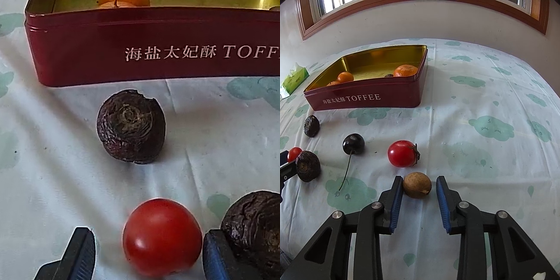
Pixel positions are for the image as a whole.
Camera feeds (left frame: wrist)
The 3D distance between the red tomato @ x=160, y=237 and the toffee tin @ x=191, y=52 comes to 12.3 cm.
The red tomato @ x=160, y=237 has a width of 3.0 cm.
The z-distance from the camera to the toffee tin @ x=191, y=52 is 18.8 cm.
